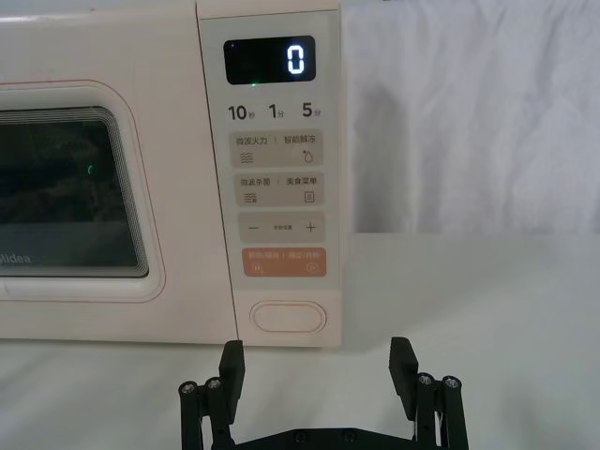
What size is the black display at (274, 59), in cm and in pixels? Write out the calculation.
Actual size ≈ 5.2 cm
Endpoints: (225, 63), (315, 57)
Apparent size = sqrt((315 - 225)^2 + (63 - 57)^2) = 90 px
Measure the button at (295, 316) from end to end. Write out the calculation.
Actual size ≈ 5.6 cm
Endpoints: (251, 316), (325, 316)
Apparent size = 325 - 251 = 74 px
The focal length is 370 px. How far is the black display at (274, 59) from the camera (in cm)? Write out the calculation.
Depth = focal length * actual size / apparent size = 370 * 5.2 / 90 = 21.4 cm
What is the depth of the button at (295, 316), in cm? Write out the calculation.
Depth = focal length * actual size / apparent size = 370 * 5.6 / 74 = 28.0 cm
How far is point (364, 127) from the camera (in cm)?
55.0
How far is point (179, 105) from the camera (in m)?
0.225
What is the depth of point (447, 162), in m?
0.551
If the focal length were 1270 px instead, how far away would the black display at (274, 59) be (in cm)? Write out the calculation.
Depth = focal length * actual size / apparent size = 1270 * 5.2 / 90 = 73.4 cm
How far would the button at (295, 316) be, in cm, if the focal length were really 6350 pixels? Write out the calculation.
Depth = focal length * actual size / apparent size = 6350 * 5.6 / 74 = 480.5 cm
